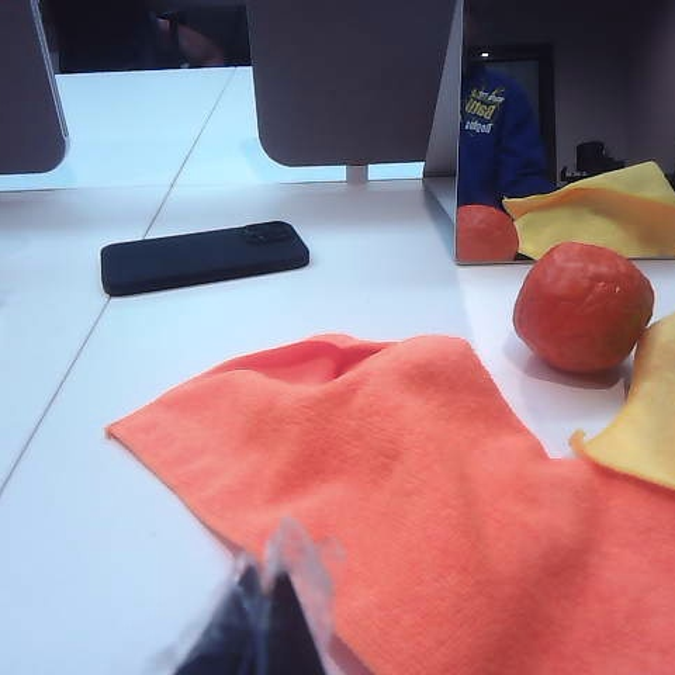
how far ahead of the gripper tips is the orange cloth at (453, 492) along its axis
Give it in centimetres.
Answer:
11.9cm
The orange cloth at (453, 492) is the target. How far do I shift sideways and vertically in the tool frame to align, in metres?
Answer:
0.056m to the right; 0.088m down
